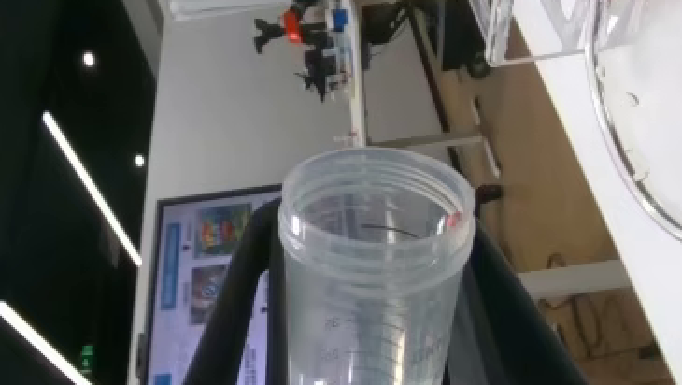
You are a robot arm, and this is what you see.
(1) how far apart the surface at (x=503, y=247) and the surface at (x=152, y=318)
Report lengths in m. Number only.
Solution: 1.92
(2) If you stretched a string from the surface at (x=393, y=62) straight to the surface at (x=148, y=299), how long would it be? Report lengths in m. Number only.
Solution: 2.59
(3) What distance separates the surface at (x=88, y=111) from the surface at (x=47, y=77)? Report lengths in m. Number only.
Solution: 0.40
(4) Range to the surface at (x=148, y=299)? Report lengths in m. Number only.
Solution: 3.15
